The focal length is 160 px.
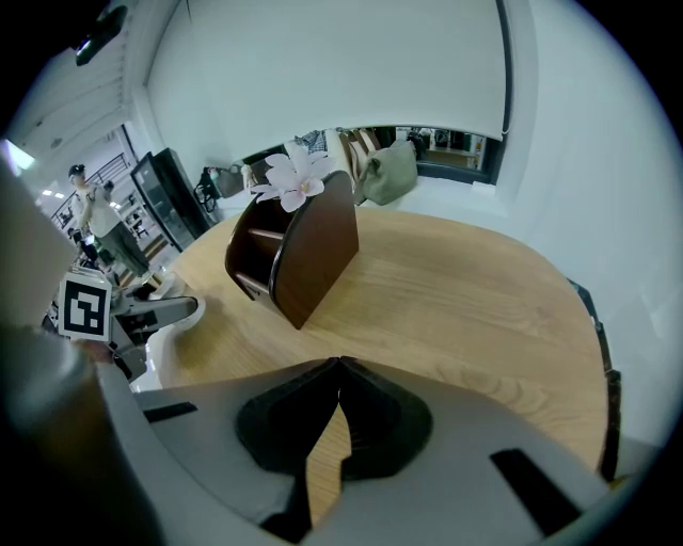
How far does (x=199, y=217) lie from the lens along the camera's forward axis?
1.15m

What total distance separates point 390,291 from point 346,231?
95 millimetres

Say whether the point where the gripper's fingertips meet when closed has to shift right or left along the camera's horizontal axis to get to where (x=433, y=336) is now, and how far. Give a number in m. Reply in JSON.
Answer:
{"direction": "right", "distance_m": 0.101}

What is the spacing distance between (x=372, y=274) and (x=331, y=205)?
0.11 m

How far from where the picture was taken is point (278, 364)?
15.5 centimetres

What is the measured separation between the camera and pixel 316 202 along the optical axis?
5.60 inches

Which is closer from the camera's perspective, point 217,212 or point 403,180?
point 403,180

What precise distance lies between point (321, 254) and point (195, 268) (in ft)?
1.23

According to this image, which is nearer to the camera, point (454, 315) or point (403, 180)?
point (454, 315)

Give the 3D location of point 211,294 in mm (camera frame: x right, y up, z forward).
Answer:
(-240, -35, 245)

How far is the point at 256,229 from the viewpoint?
0.574ft

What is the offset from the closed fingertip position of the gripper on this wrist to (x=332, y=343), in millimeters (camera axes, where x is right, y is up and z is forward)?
(-5, -20, 57)

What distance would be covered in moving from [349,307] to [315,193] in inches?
5.08

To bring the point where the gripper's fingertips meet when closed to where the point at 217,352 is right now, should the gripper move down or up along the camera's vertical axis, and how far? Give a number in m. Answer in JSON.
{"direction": "down", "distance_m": 0.049}

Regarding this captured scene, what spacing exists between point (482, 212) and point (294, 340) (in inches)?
26.00

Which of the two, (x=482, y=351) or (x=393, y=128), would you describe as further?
(x=393, y=128)

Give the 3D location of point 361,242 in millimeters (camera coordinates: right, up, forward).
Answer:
(30, 56, 271)

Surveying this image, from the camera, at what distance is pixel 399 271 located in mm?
216

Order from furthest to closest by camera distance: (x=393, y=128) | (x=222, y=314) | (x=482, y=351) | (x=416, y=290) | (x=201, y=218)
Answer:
1. (x=201, y=218)
2. (x=393, y=128)
3. (x=222, y=314)
4. (x=416, y=290)
5. (x=482, y=351)

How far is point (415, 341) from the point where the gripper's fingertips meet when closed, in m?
0.09

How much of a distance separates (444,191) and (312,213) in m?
0.64

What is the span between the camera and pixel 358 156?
1.841 feet

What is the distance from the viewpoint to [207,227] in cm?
127.2

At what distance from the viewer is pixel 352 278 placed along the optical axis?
219mm

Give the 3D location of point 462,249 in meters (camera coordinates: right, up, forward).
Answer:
(0.193, 0.043, 0.226)

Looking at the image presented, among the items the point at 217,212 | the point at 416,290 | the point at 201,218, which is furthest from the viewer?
the point at 217,212

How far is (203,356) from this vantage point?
166 mm
